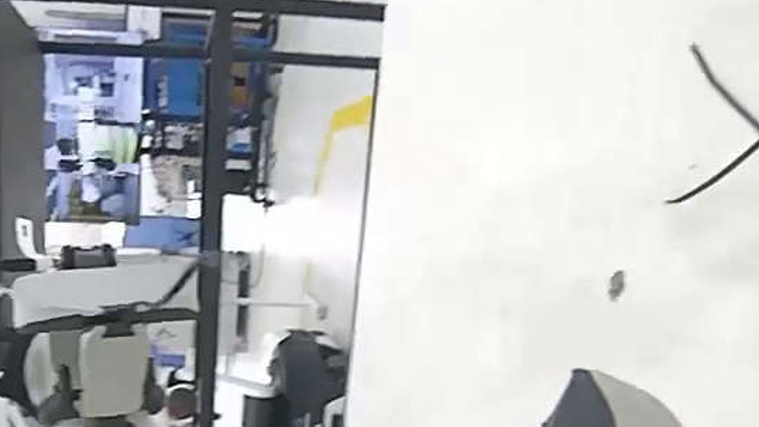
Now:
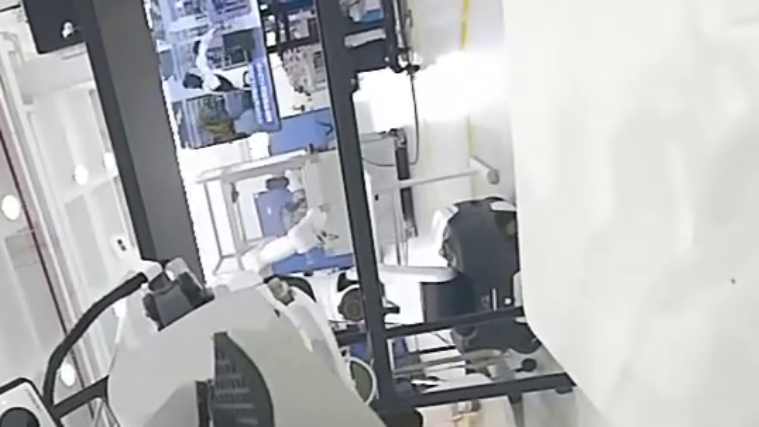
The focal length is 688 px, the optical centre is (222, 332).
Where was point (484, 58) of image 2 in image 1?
[333, 209]
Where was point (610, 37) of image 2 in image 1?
[464, 204]
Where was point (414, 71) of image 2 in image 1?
[268, 205]
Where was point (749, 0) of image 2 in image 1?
[583, 198]
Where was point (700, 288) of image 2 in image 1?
out of view
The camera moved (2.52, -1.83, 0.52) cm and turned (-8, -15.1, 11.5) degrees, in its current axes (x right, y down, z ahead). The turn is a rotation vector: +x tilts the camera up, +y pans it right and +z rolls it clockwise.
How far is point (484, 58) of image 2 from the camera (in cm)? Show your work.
Same point in image 1: (333, 209)
Lens distortion: too large to triangulate
Depth by eye ≈ 257.6 cm
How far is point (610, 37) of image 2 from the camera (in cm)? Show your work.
Same point in image 1: (464, 204)
Lens distortion: too large to triangulate
Depth by eye ≈ 39.0 cm
